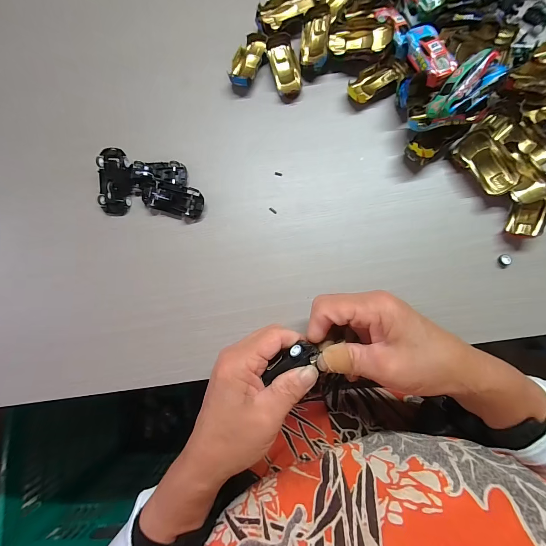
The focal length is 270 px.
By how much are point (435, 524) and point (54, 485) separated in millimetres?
894

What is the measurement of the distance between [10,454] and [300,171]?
2.606 ft

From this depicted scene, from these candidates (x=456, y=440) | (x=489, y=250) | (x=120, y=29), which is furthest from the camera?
(x=120, y=29)

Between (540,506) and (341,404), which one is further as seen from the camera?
(341,404)

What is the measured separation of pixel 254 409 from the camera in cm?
18.1

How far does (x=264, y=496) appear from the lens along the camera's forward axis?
0.205m

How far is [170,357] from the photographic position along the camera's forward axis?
0.265 m

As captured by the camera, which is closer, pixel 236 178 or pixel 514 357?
pixel 236 178

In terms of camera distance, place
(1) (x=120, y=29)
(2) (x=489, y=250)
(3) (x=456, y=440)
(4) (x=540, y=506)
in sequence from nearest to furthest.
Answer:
1. (4) (x=540, y=506)
2. (3) (x=456, y=440)
3. (2) (x=489, y=250)
4. (1) (x=120, y=29)

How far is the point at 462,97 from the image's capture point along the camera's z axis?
24.5 centimetres

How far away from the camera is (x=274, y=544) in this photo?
0.577ft

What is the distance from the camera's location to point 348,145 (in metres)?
0.290

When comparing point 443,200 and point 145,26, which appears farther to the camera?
point 145,26

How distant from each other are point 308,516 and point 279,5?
47.6cm

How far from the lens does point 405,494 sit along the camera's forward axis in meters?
0.171

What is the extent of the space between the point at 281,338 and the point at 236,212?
0.467 ft

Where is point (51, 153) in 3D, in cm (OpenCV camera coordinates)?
(-67.1, -36.3, 82.7)

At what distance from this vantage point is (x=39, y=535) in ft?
1.979

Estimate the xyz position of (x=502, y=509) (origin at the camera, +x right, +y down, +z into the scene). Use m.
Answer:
(0.131, 0.135, 0.156)

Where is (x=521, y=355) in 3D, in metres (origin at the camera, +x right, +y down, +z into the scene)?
(0.834, 0.276, 0.918)

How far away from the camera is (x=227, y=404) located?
18.3 cm

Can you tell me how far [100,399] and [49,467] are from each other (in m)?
0.197

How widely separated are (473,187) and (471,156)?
30 mm
